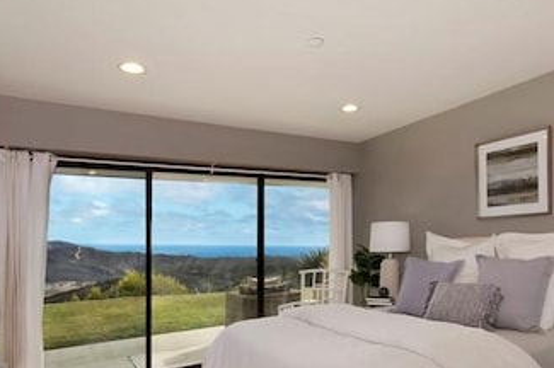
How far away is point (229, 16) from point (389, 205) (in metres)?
2.82

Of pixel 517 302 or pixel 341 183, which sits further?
pixel 341 183

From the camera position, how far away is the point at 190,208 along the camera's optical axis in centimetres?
441

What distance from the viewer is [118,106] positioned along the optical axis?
3.93m

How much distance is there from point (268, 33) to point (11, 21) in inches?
52.8

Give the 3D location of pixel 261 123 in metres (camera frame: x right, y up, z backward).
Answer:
(-0.10, 0.55, -4.39)

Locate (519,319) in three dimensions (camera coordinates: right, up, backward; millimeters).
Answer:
(1491, -825, -2299)

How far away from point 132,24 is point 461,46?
1.93 metres

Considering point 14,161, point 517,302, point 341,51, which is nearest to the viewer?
point 517,302

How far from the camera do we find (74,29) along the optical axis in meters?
2.70

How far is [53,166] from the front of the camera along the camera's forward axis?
3.81 m

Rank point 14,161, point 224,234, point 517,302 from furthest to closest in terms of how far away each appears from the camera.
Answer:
1. point 224,234
2. point 14,161
3. point 517,302

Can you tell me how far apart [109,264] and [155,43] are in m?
2.16

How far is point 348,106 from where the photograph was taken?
386 centimetres

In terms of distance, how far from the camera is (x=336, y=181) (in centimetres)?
502

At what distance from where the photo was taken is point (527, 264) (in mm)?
2480

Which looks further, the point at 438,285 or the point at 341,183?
the point at 341,183

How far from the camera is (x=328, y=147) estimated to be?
16.3 feet

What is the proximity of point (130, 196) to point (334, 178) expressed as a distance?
7.24 ft

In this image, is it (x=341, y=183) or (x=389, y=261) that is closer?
(x=389, y=261)

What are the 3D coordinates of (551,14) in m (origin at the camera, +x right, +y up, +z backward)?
(1.50, 0.91, -2.28)

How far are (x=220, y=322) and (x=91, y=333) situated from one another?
1.22 metres

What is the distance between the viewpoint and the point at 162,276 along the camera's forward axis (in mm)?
4206
